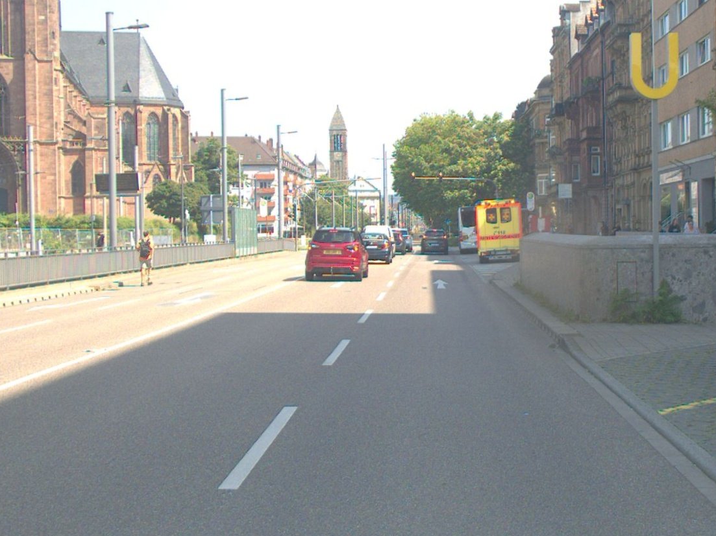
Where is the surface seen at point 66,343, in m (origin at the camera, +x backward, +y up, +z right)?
(-15.48, -1.02, -4.17)

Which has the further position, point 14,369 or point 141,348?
point 141,348

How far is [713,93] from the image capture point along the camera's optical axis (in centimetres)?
4334

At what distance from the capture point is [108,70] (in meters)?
37.1

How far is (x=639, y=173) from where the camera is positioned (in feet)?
216

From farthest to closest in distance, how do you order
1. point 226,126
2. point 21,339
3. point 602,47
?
point 602,47 > point 226,126 > point 21,339

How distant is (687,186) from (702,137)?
3582 millimetres

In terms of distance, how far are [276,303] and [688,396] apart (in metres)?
14.2

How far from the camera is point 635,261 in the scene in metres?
16.7

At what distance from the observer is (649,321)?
16.5 meters

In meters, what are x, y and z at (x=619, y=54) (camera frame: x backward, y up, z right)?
(-68.65, 13.68, 17.49)

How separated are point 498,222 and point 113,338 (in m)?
33.6

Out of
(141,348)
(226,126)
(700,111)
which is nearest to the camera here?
(141,348)

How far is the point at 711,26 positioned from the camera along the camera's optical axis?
48.3 m

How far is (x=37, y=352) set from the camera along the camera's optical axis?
14.2 metres

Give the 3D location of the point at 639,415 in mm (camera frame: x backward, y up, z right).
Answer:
(-8596, -1173, 2340)

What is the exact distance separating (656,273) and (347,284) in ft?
48.9

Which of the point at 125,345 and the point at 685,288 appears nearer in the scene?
the point at 125,345

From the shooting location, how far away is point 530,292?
24427 millimetres

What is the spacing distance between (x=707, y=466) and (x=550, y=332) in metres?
9.19

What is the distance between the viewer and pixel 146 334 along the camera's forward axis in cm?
1636

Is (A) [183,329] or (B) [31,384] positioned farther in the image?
(A) [183,329]

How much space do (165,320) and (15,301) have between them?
29.7 ft
